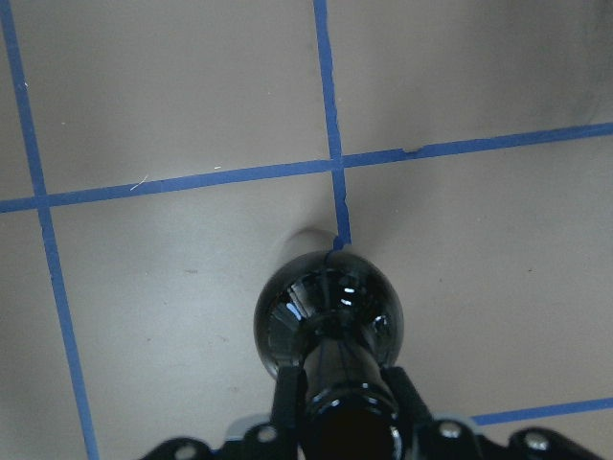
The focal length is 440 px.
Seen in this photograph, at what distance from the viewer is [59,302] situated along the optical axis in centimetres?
37.2

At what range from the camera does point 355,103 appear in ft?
1.16

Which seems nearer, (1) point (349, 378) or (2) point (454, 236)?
(1) point (349, 378)

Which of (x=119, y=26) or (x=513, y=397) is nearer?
(x=119, y=26)

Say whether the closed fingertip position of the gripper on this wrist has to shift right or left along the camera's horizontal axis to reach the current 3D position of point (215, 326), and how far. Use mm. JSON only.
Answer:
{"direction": "left", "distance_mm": 94}

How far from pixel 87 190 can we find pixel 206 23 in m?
0.16

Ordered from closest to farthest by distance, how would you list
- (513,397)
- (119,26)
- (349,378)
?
(349,378), (119,26), (513,397)

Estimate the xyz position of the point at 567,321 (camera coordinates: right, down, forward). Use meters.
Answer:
(0.222, 0.082, 0.383)

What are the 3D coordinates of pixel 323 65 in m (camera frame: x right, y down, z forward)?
(0.009, -0.127, 0.349)

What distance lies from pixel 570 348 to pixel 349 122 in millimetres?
276

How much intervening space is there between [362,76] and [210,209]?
0.16 metres

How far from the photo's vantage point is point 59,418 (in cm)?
38.6

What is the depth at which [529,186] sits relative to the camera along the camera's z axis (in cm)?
36.6

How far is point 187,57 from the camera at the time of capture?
346 mm

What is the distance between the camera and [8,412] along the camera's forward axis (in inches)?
15.15

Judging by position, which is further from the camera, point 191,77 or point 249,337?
point 249,337

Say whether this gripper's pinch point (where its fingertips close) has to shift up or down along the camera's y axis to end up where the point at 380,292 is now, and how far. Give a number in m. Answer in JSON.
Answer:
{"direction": "up", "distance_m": 0.027}

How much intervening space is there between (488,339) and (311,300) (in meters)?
0.24

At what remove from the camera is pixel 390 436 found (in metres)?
0.13

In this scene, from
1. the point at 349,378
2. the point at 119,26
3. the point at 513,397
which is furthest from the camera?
the point at 513,397

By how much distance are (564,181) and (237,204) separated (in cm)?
27.1

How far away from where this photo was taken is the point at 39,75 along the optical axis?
0.35m

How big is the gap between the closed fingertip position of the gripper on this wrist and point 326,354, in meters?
0.01

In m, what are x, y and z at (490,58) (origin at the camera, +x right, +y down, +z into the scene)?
(0.142, -0.134, 0.351)

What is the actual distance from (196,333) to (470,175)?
26.5cm

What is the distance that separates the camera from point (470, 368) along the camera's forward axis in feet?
1.27

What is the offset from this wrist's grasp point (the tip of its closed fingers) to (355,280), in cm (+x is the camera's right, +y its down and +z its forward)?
(1.1, -3.4, 6.0)
